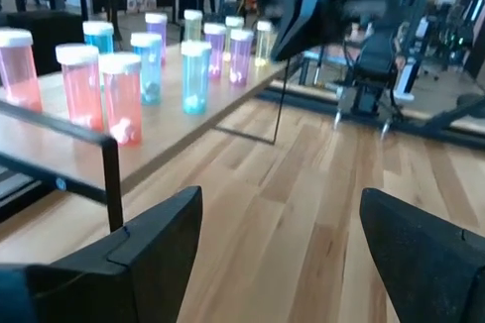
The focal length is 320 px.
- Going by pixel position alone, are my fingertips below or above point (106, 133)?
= below
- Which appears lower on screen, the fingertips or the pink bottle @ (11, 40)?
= the fingertips
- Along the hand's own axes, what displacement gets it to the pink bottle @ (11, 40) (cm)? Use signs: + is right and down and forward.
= -18.8, -5.0, +14.3
